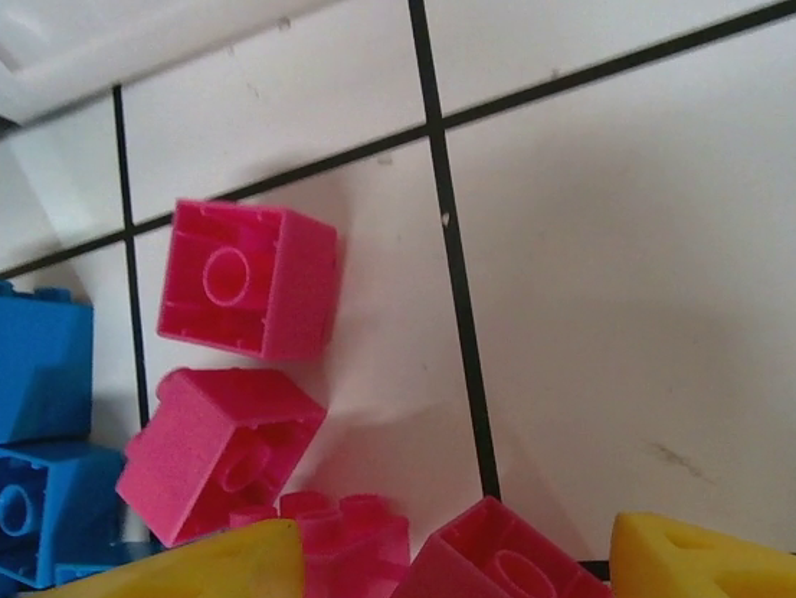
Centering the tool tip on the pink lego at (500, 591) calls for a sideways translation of 0.7 cm right.
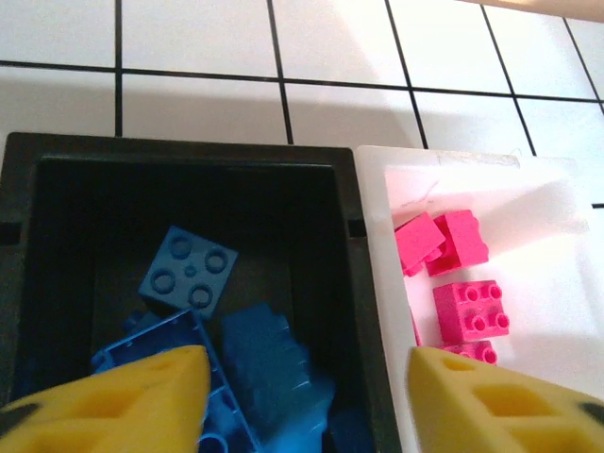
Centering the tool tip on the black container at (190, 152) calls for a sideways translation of 4.1 cm left.
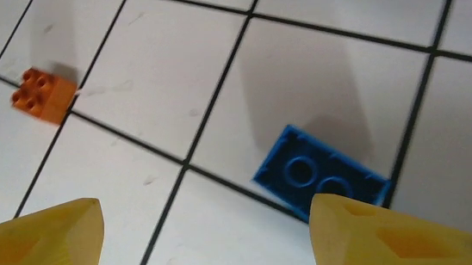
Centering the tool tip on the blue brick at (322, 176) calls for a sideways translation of 5.3 cm right.
